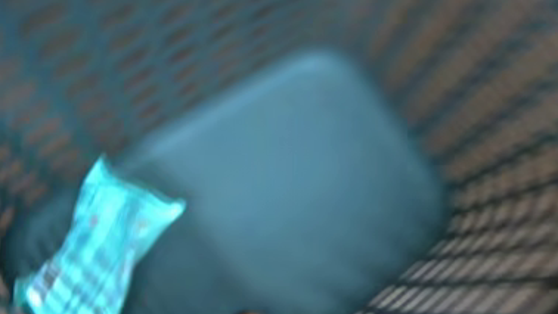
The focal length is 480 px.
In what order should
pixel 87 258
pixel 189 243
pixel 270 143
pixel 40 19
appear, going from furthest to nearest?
pixel 270 143 > pixel 189 243 > pixel 87 258 > pixel 40 19

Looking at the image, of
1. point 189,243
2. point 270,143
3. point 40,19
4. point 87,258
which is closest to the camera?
point 40,19

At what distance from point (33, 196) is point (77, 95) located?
11.0 cm

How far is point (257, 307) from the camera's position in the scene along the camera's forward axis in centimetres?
40.2

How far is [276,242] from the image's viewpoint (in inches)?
16.65

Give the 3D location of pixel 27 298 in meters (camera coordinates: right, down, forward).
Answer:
(-0.187, 0.106, 0.364)

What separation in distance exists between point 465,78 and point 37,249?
0.369m

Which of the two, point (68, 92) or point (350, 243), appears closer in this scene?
point (68, 92)

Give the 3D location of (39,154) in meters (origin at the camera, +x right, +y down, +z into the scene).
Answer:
(-0.169, -0.001, 0.353)

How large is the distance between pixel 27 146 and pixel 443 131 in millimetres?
327

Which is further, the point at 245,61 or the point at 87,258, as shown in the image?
the point at 245,61

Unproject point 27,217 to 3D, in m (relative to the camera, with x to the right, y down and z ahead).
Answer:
(-0.201, 0.049, 0.395)

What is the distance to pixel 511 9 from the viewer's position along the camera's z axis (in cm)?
31.2

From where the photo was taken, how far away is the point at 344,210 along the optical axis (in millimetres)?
440

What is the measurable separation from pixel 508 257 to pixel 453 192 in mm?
150

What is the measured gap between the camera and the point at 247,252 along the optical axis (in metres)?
0.417

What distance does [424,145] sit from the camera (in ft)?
1.481

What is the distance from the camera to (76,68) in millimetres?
310

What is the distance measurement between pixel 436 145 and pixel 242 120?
0.182 m

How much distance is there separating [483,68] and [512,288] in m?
0.173

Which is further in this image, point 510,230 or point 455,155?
point 455,155

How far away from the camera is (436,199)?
45.1 centimetres

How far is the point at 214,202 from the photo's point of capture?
42.8 cm
